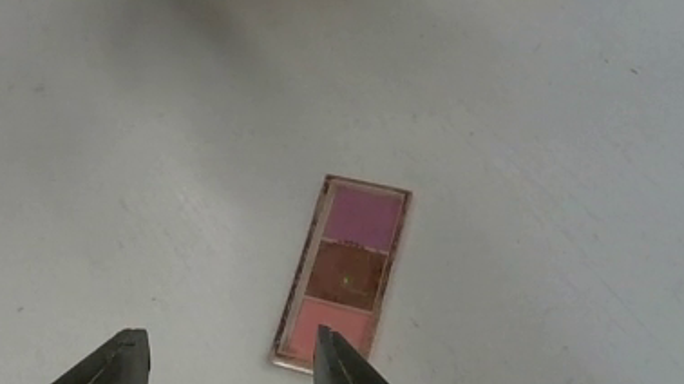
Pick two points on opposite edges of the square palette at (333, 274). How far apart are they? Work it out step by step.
Physical size ≈ 4.4 cm
Edges: (298, 265), (384, 289)
Size in the image = sqrt((384 - 298)^2 + (289 - 265)^2) = 89 px
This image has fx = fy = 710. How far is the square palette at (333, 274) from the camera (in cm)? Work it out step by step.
Distance from the camera = focal length * physical size / size in the image = 710 * 4.4 / 89 = 35.1 cm
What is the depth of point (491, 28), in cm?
41.0
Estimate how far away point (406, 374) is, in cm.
33.4
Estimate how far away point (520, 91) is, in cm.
39.0
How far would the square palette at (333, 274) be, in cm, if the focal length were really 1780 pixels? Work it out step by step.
Distance from the camera = focal length * physical size / size in the image = 1780 * 4.4 / 89 = 88.0 cm
